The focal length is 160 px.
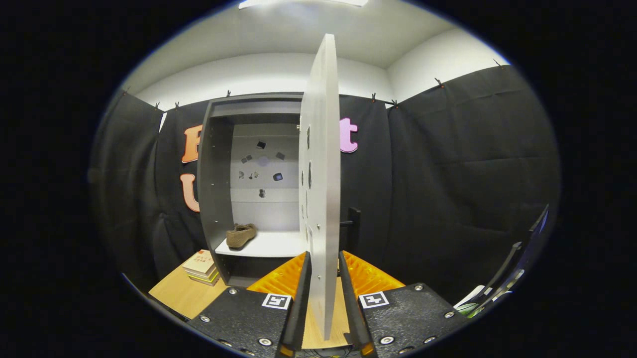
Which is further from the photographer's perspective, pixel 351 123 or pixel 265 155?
pixel 351 123

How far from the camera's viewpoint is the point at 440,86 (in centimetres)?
64.8

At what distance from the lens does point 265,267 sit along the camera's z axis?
620mm

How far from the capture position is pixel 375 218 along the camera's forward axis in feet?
3.71

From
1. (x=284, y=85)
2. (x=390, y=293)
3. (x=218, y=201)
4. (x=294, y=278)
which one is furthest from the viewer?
(x=284, y=85)

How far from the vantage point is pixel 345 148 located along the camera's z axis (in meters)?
1.08

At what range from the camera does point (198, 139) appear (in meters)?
0.82

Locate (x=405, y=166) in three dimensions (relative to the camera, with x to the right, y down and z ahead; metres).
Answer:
(0.605, -0.158, 1.080)

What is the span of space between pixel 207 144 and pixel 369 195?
1.02 meters

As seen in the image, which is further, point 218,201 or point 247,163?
point 247,163

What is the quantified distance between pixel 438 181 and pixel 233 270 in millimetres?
1215

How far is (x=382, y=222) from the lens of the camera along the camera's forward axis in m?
1.14

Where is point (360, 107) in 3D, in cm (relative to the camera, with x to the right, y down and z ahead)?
(28.8, -69.3, 109.9)

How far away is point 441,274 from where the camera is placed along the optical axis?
0.65 metres

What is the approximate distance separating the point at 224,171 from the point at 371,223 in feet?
3.32

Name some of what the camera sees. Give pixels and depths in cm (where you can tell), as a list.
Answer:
- dark grey shoe cabinet (214, 189): 51.9 cm
- white shelf (268, 245): 55.9 cm
- tall pale grey cabinet door (320, 189)
- black handle (352, 224)
- wooden table (179, 295)

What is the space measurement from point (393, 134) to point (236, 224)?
48.43 inches

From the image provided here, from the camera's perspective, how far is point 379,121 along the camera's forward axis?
44.35 inches
